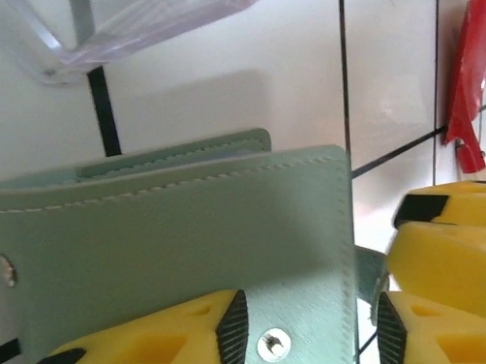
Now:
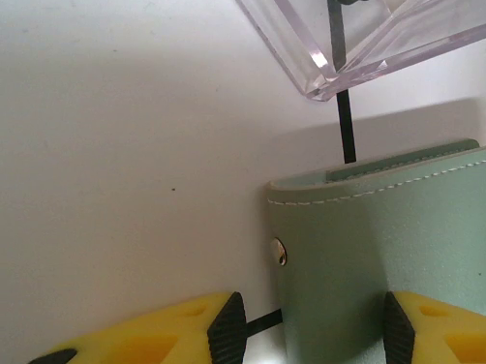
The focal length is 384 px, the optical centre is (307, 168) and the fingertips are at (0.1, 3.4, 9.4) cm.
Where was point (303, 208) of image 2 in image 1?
[35, 215]
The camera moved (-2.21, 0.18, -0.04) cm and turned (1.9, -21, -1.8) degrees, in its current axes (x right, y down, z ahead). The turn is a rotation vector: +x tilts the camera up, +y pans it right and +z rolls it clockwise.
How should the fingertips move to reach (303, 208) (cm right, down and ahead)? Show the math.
In image 1: (35, 215)
Lens distortion: small
Without the rotation = (35, 215) rotated by (-1.9, 21, 1.8) degrees = (207, 214)
Parallax in x = 207 - 303 = -96 px
Pixels from centre = 207 - 307 = -100 px
Depth = (focal length * move right - pixels from centre * move ahead) / parallax = (384 * (-2.21) - (-100) * (-0.04)) / (-96) = (-848.64 - 4) / (-96) = -852.64 / (-96) = 8.9 cm
Right of the camera = (x - centre x) * depth / focal length = (303 - 307) * 8.9 / 384 = -0.1 cm
Down from the camera = (y - centre y) * depth / focal length = (208 - 168) * 8.9 / 384 = 0.9 cm
From the fingertips = (right, down, depth) - fingertips = (-0.1, 0.9, 8.9) - (0.1, 3.4, 9.4) = (-0.2, -2.5, -0.5) cm
Between the fingers? no
